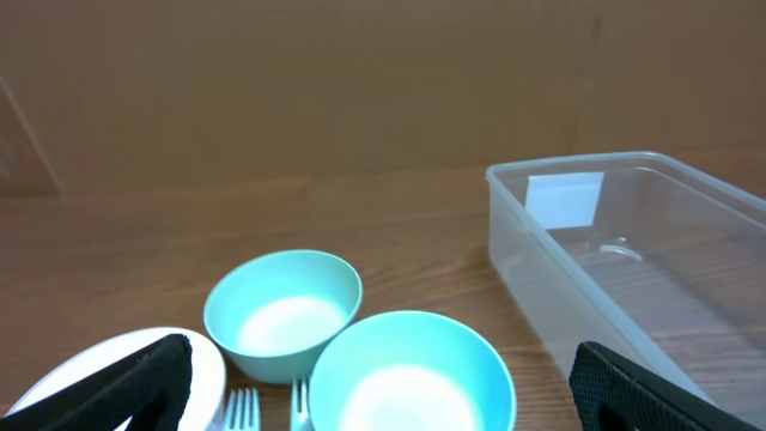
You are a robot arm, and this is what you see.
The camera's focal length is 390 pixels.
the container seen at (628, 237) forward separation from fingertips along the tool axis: 29.9 cm.
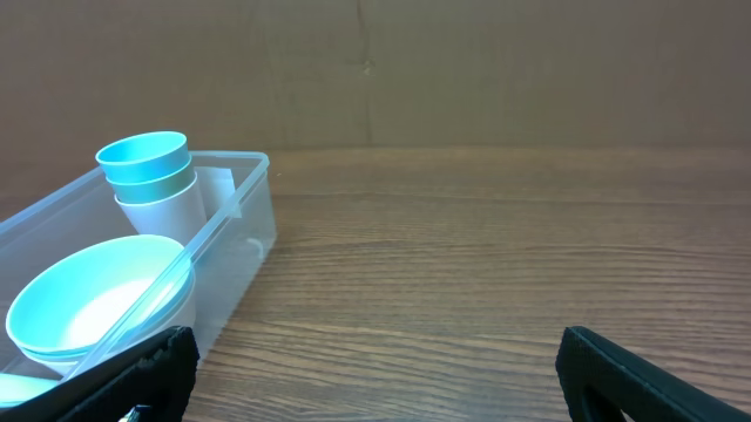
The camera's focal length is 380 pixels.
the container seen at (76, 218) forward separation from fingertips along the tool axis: 25.4 cm.
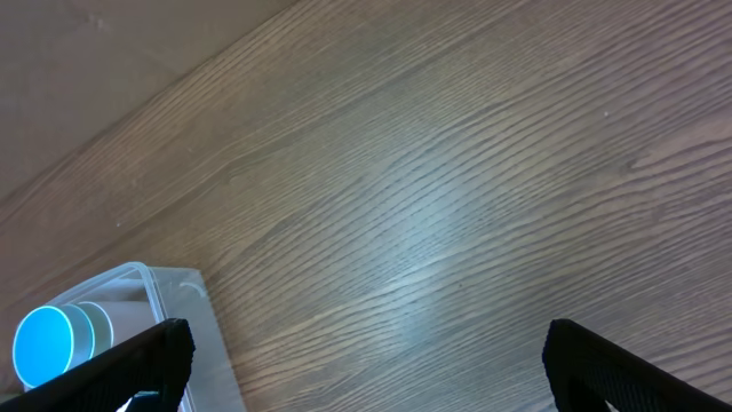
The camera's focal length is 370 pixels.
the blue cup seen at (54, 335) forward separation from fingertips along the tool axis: 20.2 cm.
